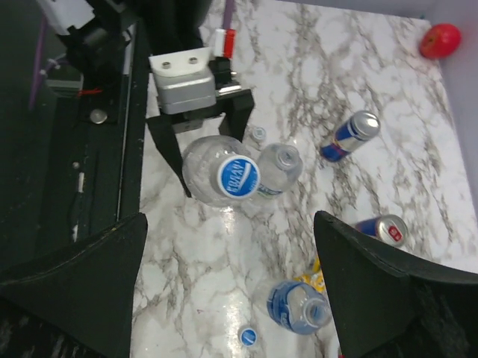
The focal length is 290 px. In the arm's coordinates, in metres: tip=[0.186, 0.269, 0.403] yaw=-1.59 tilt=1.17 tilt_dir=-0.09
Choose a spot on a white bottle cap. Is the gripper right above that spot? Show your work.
White bottle cap: pixel (237, 177)
Where the gripper would land: (197, 255)
Offset right in the image ≈ 0.010 m
Offset up in the image ≈ 0.032 m
Image right, in the arm's axes = (cos(yaw), sin(yaw)) = (cos(-1.59), sin(-1.59)) = (-0.019, -1.000)
Image up, in the arm's axes = (-sin(yaw), cos(yaw)) = (1.000, -0.019)
Move = offset right × image right + offset up × image up = 0.010 × (-0.019, -1.000) + 0.032 × (1.000, -0.019) = (0.032, -0.011) m
Goal = tip + move = (0.186, 0.269) + (0.032, -0.011) = (0.218, 0.258) m
Length of the move = √(0.032² + (-0.011)²) = 0.034 m
Lined up (within 0.02 m)? 0.034 ≥ 0.02, so no
